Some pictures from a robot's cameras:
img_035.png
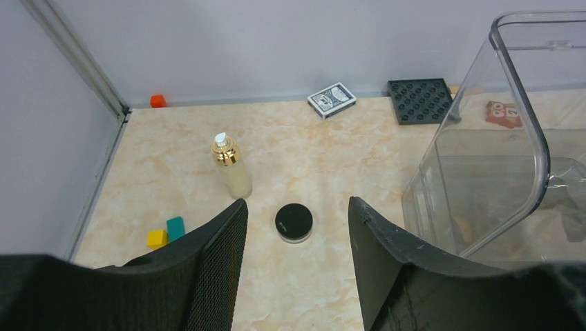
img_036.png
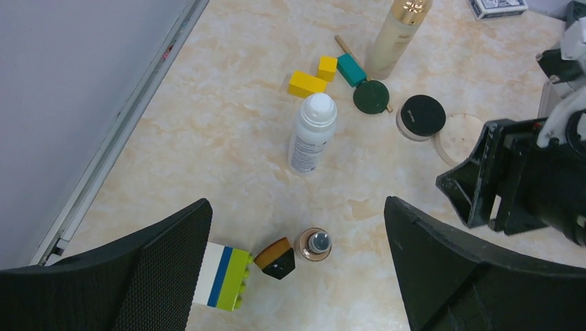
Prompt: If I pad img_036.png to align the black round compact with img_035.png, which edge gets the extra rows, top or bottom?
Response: top

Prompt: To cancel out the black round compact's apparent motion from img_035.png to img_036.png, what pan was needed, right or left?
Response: right

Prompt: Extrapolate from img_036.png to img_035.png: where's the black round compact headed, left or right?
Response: left

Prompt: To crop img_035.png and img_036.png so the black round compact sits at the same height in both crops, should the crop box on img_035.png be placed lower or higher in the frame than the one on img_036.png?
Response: lower

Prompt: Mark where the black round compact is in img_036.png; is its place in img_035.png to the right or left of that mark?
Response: left

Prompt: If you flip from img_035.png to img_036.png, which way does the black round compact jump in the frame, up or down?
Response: up

